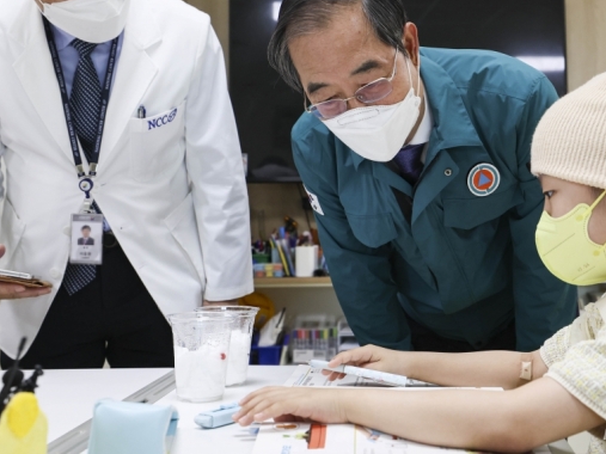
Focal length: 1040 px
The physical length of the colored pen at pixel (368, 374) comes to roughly 0.17 m.
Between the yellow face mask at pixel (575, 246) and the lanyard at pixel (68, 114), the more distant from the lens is the lanyard.
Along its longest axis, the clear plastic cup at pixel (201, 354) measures 0.12 m.
